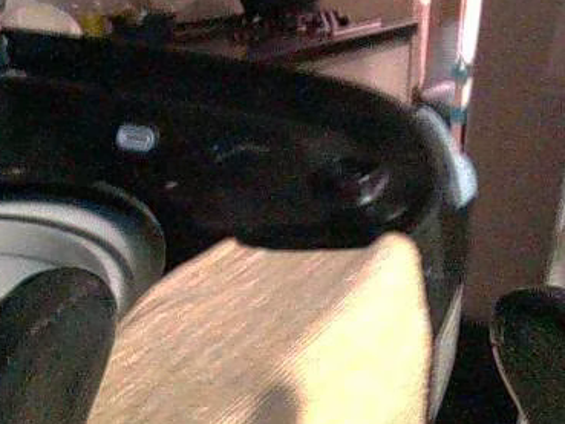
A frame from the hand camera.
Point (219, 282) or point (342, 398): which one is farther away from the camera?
The more distant is point (219, 282).
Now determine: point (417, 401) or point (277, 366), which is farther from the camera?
Point (417, 401) is the more distant one.
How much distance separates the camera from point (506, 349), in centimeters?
I'd estimate 10.2 centimetres.
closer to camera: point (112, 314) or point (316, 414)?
It's point (112, 314).
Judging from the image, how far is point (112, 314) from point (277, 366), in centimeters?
9.6 centimetres or so.
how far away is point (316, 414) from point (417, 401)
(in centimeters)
I'd say 7.7 centimetres.
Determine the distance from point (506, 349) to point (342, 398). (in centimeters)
Best guess: 10.6 centimetres.
